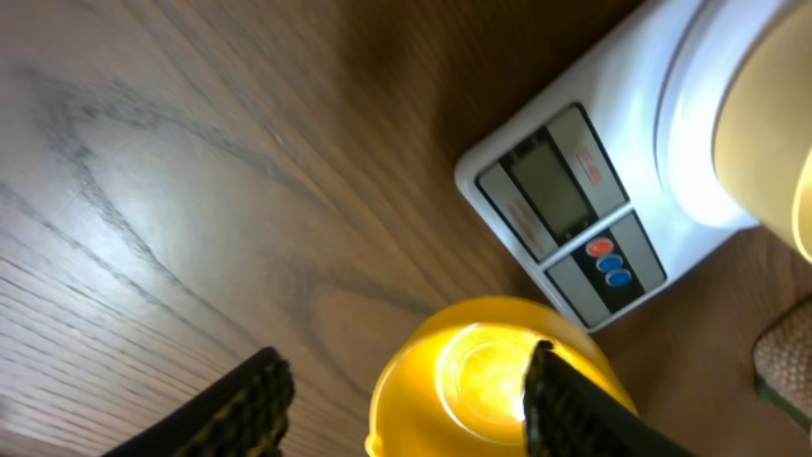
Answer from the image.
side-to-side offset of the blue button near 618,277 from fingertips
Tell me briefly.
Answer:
For the blue button near 618,277: 120 mm to the right.
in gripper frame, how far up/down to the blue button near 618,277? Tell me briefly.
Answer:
Move the gripper 56 mm down.
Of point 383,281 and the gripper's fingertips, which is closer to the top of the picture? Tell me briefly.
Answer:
Point 383,281 is closer to the top edge than the gripper's fingertips.
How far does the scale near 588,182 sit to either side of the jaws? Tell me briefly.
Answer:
85 mm to the right.
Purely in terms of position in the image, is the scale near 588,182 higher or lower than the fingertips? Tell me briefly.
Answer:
The scale near 588,182 is higher in the image.
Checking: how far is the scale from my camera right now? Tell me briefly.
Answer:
It's 194 mm away.
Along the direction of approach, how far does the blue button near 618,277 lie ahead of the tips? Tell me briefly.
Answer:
Roughly 127 mm.
